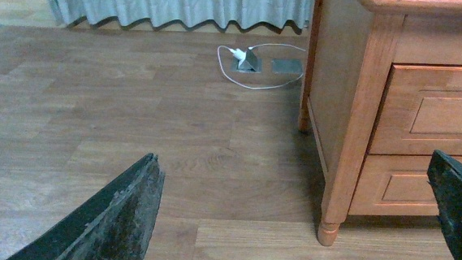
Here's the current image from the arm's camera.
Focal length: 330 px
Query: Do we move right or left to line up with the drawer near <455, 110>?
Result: right
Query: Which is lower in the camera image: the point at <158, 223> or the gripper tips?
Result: the point at <158, 223>
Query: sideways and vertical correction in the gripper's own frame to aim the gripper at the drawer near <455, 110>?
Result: right: 25.8cm, down: 16.3cm
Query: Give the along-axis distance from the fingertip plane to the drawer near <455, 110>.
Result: 29.7cm
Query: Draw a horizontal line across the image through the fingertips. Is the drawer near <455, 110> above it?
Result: yes
